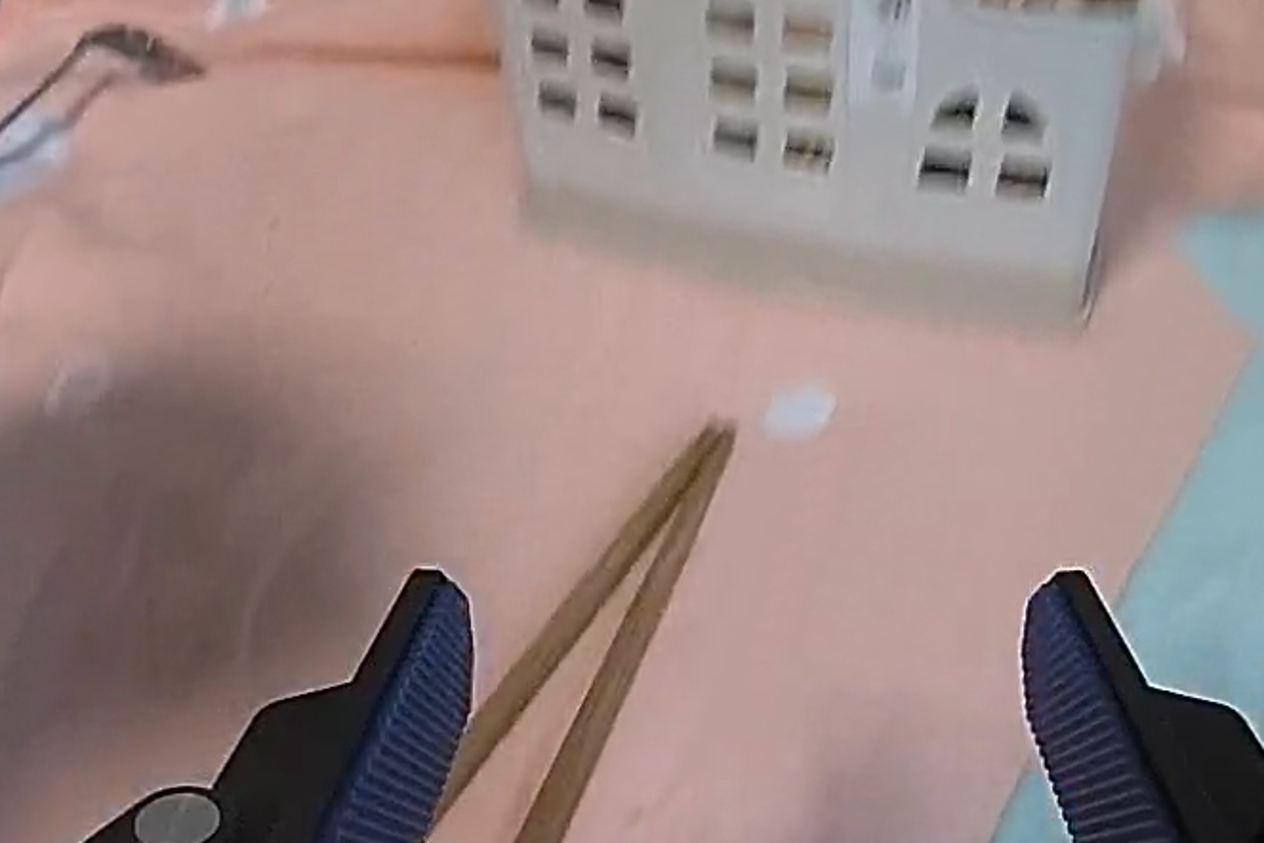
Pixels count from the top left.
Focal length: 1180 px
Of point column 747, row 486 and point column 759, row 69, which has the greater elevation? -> point column 759, row 69
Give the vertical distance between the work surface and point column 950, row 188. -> about 2 inches
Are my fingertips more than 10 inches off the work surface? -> no
